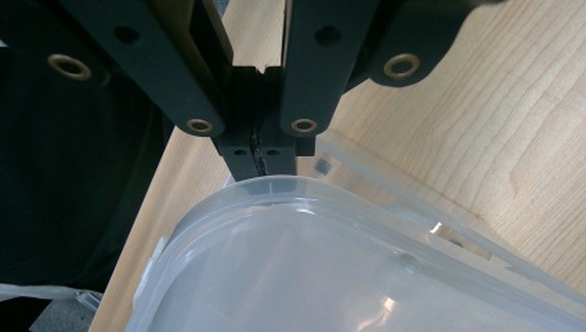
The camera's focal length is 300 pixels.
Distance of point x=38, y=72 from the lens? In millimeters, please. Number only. 224
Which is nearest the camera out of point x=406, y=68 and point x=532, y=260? point x=406, y=68
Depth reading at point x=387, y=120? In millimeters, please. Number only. 223
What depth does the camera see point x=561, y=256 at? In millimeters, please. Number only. 215
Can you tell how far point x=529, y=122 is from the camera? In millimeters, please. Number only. 203
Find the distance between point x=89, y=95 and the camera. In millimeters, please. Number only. 245
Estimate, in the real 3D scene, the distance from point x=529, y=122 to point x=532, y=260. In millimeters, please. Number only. 102
